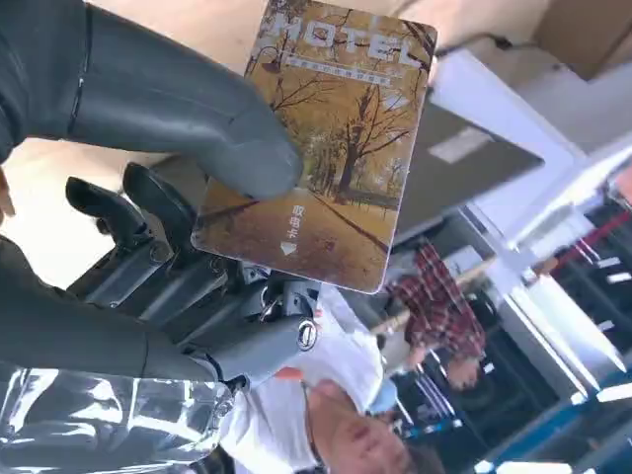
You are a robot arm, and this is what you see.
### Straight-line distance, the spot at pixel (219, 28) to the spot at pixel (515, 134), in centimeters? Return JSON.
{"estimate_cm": 39.7}

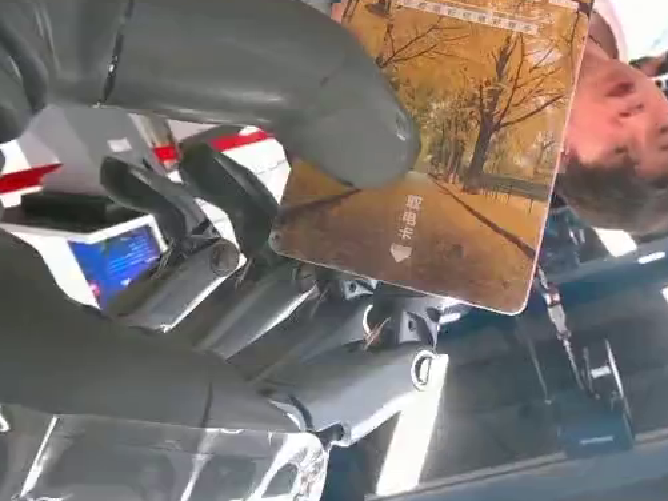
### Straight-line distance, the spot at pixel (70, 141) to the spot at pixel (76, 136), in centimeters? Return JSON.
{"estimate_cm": 2.2}

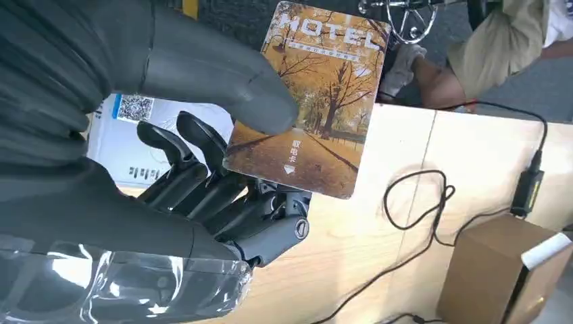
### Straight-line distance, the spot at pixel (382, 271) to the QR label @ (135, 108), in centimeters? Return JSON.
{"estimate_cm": 46.7}

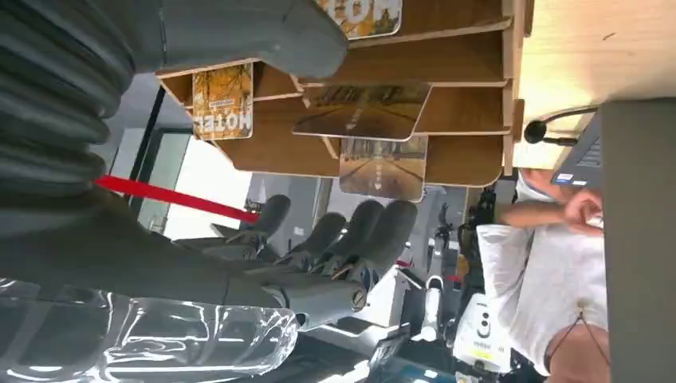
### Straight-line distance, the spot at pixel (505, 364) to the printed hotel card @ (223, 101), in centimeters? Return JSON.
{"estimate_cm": 198.4}

